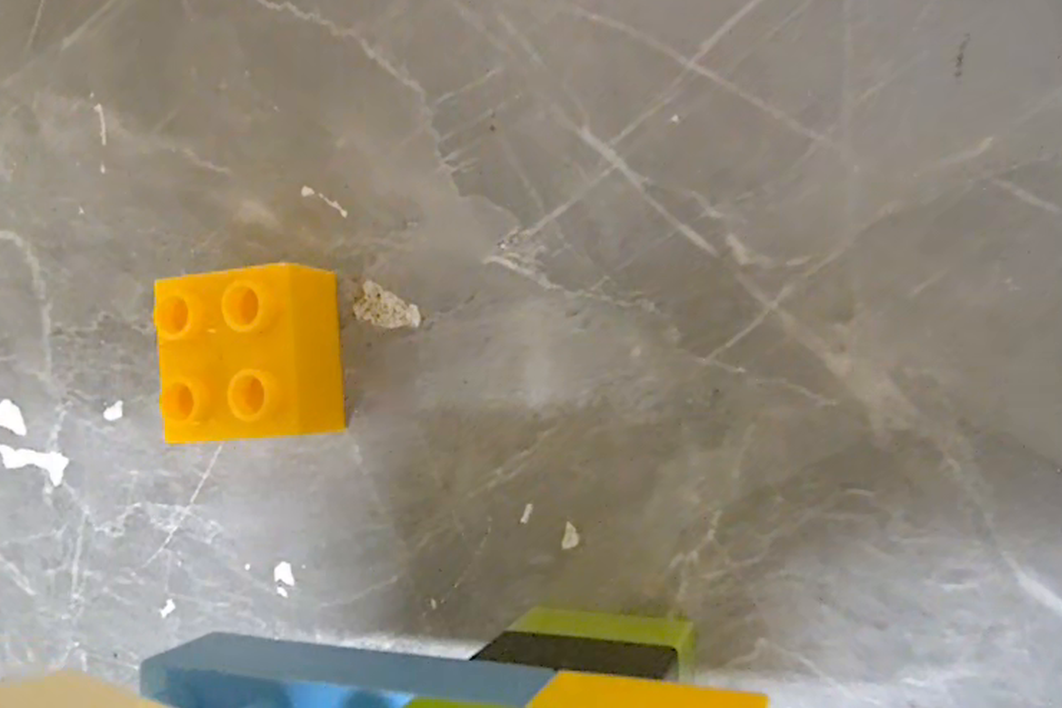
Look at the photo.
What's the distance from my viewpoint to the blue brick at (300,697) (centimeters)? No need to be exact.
14
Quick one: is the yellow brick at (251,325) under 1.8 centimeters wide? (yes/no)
No
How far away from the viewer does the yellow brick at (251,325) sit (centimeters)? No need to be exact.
17
